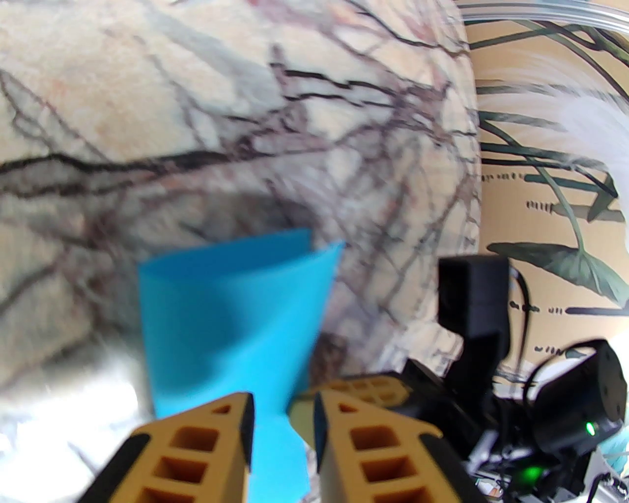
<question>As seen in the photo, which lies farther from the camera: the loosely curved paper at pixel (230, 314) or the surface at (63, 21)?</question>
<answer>The loosely curved paper at pixel (230, 314).</answer>
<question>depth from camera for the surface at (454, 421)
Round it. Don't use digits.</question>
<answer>Fourteen centimetres.</answer>
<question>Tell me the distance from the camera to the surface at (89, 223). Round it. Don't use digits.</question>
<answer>Nine centimetres.</answer>
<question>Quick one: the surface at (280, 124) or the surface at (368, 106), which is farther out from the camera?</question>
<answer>The surface at (368, 106).</answer>
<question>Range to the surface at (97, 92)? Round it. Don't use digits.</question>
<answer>Eight centimetres.</answer>
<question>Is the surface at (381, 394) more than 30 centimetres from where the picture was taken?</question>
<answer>No.</answer>
